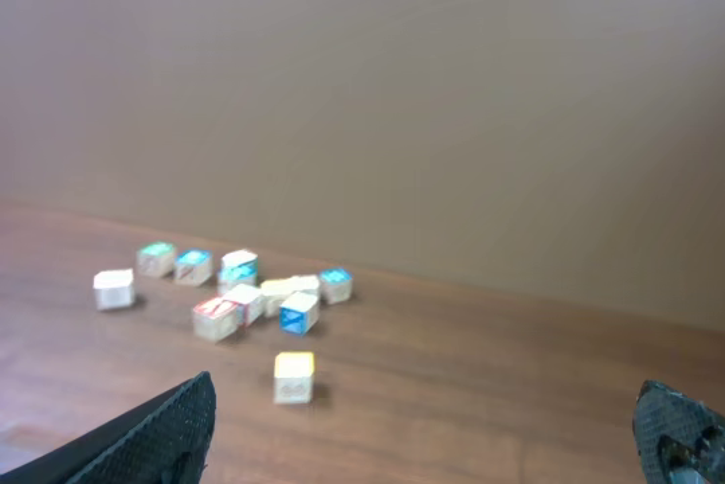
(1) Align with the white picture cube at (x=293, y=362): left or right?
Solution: Left
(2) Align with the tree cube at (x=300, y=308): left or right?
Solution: Left
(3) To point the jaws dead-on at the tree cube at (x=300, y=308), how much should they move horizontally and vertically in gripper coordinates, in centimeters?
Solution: Left 13.6 cm and down 18.8 cm
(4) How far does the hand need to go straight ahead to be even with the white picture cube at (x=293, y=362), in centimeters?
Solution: 22.7 cm
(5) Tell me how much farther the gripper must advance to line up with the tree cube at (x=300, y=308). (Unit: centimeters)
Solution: 32.1 cm
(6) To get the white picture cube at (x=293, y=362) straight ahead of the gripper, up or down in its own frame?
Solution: Down
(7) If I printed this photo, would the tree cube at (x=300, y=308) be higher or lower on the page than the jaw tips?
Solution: Higher
